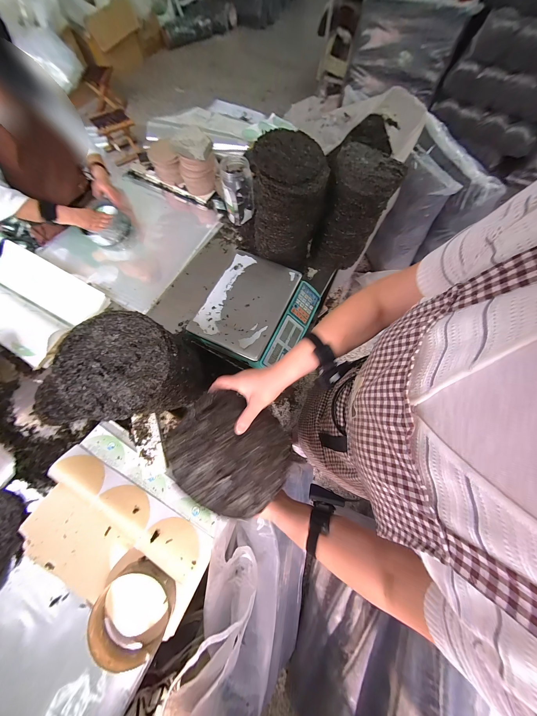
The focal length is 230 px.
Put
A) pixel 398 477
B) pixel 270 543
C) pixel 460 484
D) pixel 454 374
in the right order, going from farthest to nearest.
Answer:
pixel 270 543 > pixel 398 477 > pixel 454 374 > pixel 460 484

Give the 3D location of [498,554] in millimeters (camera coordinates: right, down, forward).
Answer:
(154, 132, 151)

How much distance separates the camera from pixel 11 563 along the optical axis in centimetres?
60.0

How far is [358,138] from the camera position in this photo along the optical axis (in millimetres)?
1010

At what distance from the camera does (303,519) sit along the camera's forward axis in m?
0.43

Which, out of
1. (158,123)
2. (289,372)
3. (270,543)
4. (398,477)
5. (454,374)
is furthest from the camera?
(158,123)

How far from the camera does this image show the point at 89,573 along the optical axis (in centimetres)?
58.9

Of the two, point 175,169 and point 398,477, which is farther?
point 175,169

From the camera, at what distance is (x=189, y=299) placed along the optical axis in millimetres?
905

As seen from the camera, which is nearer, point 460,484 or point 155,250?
point 460,484

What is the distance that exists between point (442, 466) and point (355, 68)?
112.94 inches

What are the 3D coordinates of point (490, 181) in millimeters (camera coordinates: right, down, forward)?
(892, -709, 908)

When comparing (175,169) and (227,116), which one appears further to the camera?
(227,116)

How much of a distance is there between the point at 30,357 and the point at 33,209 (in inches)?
21.82

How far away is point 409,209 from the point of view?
3.321ft

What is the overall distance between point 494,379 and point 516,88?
9.044 feet

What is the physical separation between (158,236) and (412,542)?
1229 millimetres

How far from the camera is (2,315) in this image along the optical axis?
2.574 feet

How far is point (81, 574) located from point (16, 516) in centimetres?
24.9

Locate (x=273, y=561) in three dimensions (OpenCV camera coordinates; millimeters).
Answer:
(13, 592, 656)

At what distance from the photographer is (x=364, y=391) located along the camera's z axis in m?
0.28

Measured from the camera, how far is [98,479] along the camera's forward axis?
2.008 feet

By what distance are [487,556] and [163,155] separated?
1437 mm
